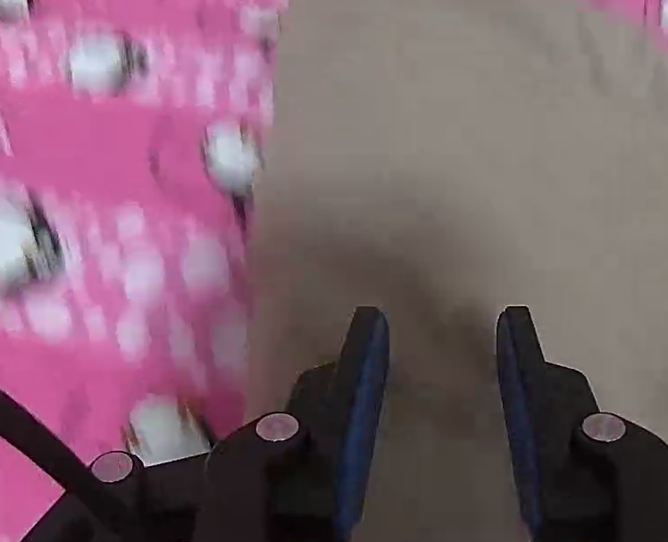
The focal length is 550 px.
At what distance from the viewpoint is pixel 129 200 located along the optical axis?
0.222 metres

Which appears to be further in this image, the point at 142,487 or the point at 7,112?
the point at 7,112

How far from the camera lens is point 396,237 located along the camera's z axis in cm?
16.1

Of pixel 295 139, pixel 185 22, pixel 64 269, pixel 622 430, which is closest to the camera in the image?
pixel 622 430

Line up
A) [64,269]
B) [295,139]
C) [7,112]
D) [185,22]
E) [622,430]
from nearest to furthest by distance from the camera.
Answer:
[622,430] < [295,139] < [64,269] < [7,112] < [185,22]

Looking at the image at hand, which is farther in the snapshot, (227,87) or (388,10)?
(227,87)

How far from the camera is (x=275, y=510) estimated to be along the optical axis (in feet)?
0.227

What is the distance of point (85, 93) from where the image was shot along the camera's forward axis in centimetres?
25.6

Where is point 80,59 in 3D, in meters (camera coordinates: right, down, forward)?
(-0.147, -0.109, 0.269)

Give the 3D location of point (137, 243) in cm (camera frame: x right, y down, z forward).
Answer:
(-7.9, -0.9, 21.1)

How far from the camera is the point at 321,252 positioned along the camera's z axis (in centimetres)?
15.8

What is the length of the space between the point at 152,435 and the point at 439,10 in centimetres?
19.3

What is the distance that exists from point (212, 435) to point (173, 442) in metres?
0.014

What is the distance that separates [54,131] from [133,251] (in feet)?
0.279

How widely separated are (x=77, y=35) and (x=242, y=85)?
114mm

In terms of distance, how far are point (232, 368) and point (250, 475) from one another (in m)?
0.120

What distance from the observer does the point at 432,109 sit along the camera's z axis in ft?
0.590

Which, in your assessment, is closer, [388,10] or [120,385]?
[120,385]

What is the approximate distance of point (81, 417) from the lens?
17.1 centimetres

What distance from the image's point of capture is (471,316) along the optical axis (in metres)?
0.152

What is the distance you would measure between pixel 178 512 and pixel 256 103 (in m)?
0.231

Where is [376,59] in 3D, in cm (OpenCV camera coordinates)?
(1.4, -7.7, 19.0)

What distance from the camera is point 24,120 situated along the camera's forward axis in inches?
9.33
